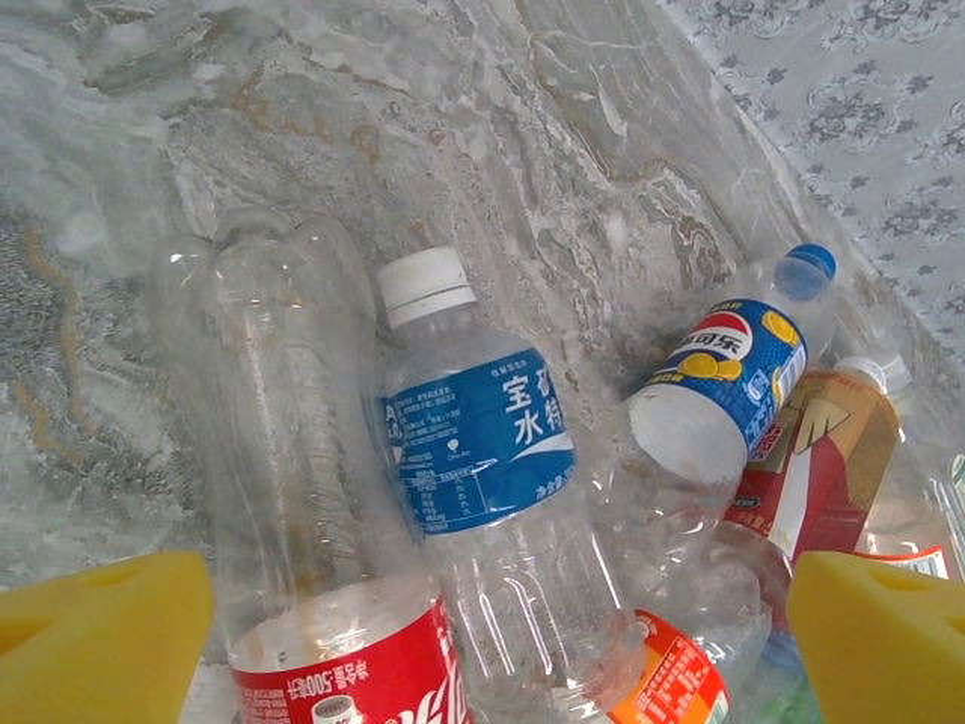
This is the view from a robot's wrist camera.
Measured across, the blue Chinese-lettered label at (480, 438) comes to 56 mm.
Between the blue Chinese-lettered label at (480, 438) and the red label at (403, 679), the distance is 68 mm.
